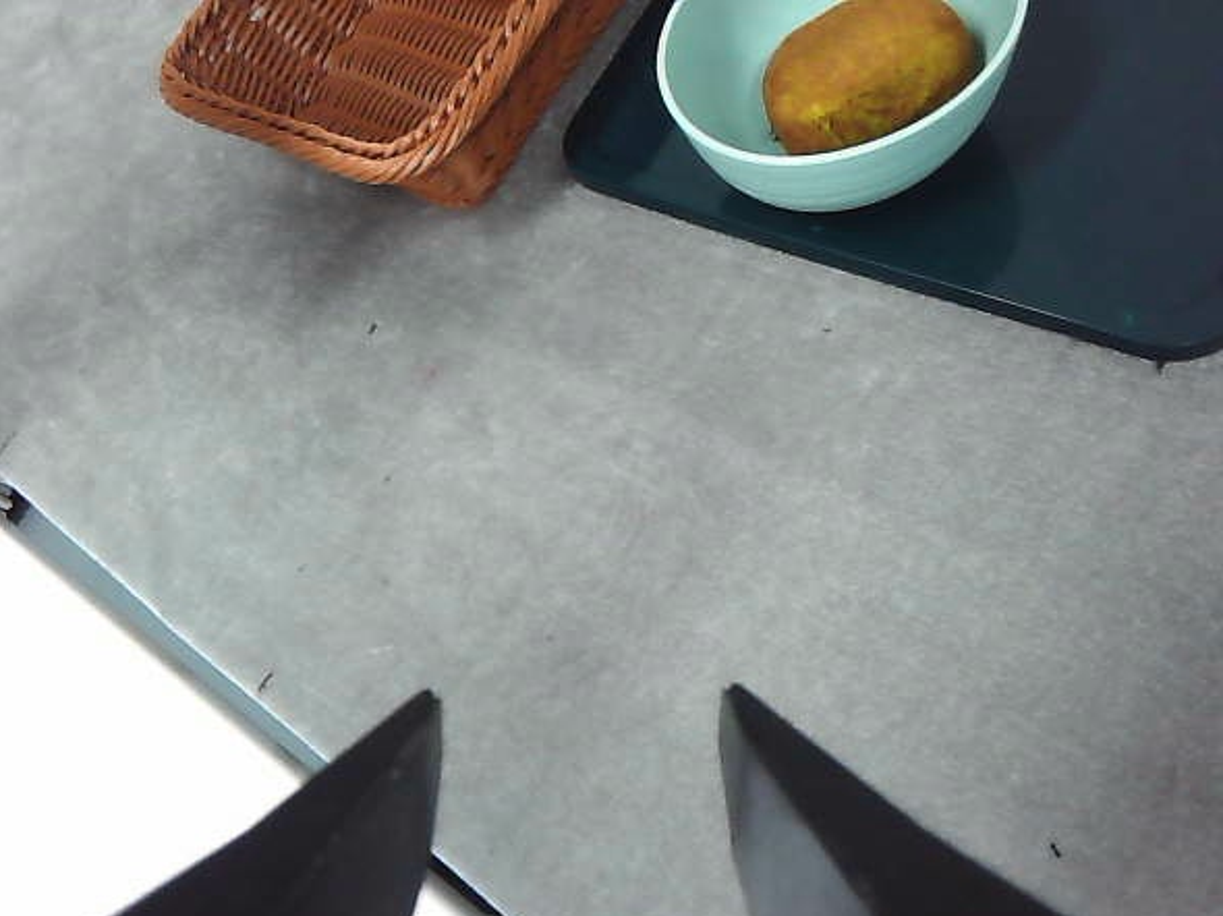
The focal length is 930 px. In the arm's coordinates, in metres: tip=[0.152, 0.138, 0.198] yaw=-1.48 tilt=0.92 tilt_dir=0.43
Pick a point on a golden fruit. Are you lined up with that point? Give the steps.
Golden fruit: at (871, 69)
Where the gripper would land if lowered vertically: (820, 863)
Offset right in the image ≈ 0.052 m
Offset up in the image ≈ 0.237 m
Image right, in the arm's axes = (cos(yaw), sin(yaw)) = (cos(-1.48), sin(-1.48)) = (0.091, -0.996)
Image up, in the arm's axes = (-sin(yaw), cos(yaw)) = (0.996, 0.091)
Move = offset right × image right + offset up × image up = 0.052 × (0.091, -0.996) + 0.237 × (0.996, 0.091) = (0.241, -0.030) m
New position = tip + move = (0.152, 0.138) + (0.241, -0.030) = (0.393, 0.108) m
Length of the move = √(0.241² + (-0.030)²) = 0.243 m
Lined up (within 0.02 m)? 0.243 ≥ 0.02, so no
